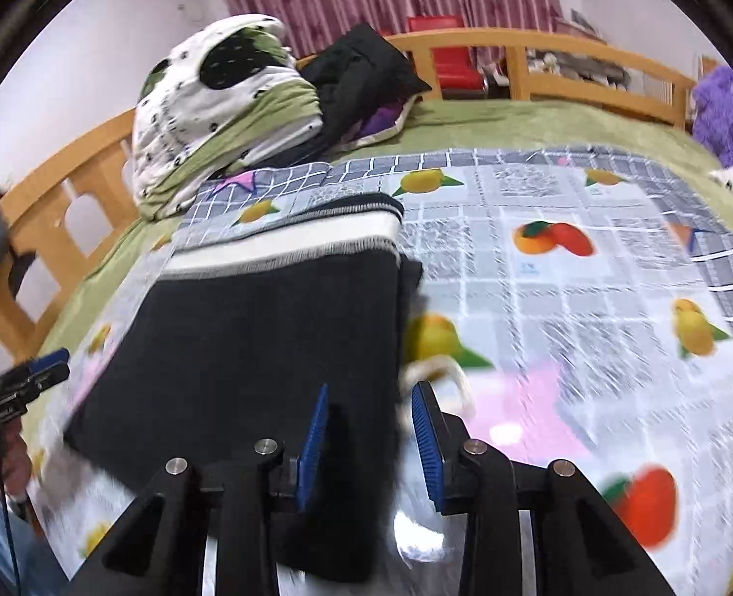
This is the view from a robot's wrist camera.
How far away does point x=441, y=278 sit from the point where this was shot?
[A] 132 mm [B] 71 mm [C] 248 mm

[C] 248 mm

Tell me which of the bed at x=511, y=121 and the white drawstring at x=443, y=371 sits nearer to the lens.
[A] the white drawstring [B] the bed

[A] the white drawstring

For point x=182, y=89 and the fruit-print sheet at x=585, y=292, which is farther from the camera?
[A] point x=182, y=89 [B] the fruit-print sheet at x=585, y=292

[A] point x=182, y=89

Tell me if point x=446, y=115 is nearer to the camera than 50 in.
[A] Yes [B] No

[A] Yes

